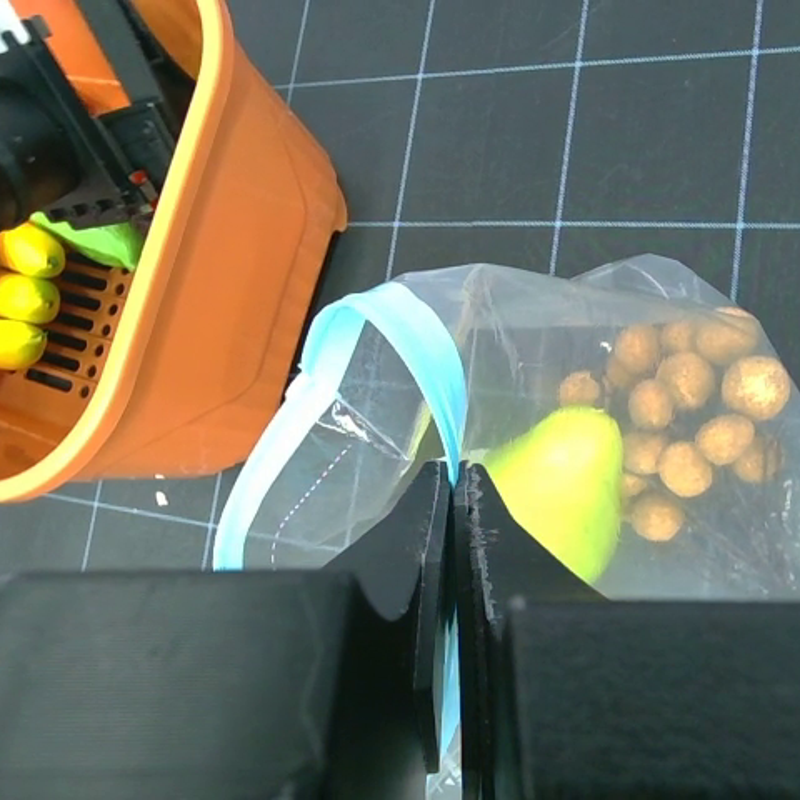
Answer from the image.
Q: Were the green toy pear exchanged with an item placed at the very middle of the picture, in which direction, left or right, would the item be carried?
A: right
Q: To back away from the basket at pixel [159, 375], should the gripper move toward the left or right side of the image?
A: right
